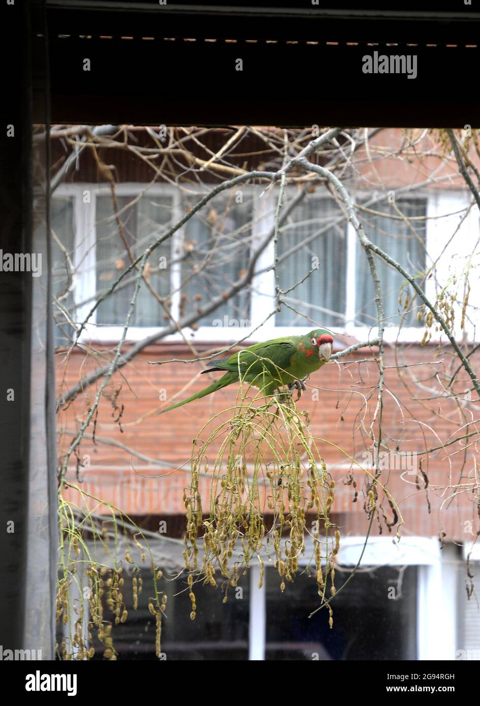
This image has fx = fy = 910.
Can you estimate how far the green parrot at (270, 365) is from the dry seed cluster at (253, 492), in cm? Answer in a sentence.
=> The estimated distance from the green parrot at (270, 365) to the dry seed cluster at (253, 492) is 21.8 centimetres.
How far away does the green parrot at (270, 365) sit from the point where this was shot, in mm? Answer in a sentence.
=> The distance between the lens and the green parrot at (270, 365) is 1547 millimetres.
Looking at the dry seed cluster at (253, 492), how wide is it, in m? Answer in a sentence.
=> The dry seed cluster at (253, 492) is approximately 0.259 metres in width.
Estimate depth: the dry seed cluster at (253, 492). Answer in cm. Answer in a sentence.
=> Seen from the camera, the dry seed cluster at (253, 492) lies at a depth of 151.4 centimetres.
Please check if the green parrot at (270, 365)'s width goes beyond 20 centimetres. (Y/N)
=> N
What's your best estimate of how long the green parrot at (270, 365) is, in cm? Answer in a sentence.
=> The longest measurement of the green parrot at (270, 365) is around 32.2 centimetres.
